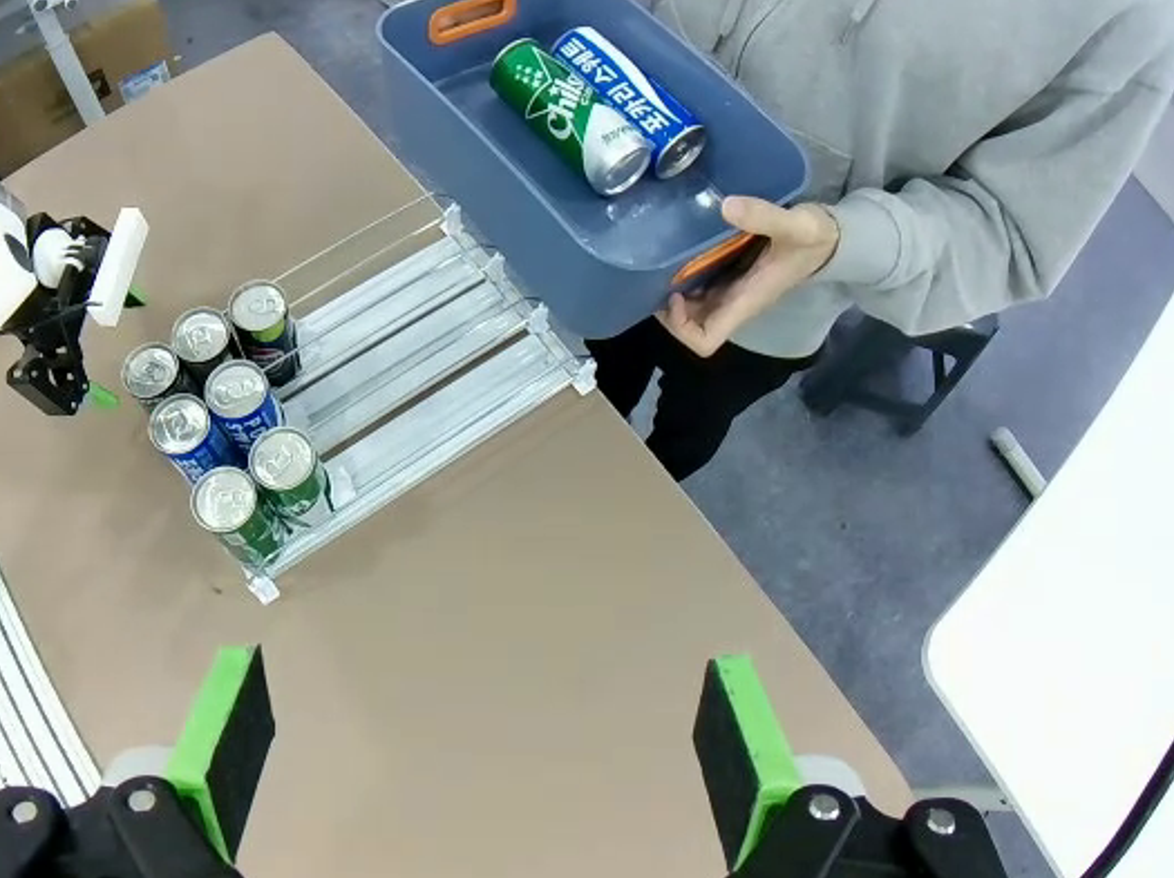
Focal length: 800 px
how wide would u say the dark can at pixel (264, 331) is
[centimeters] 5.2
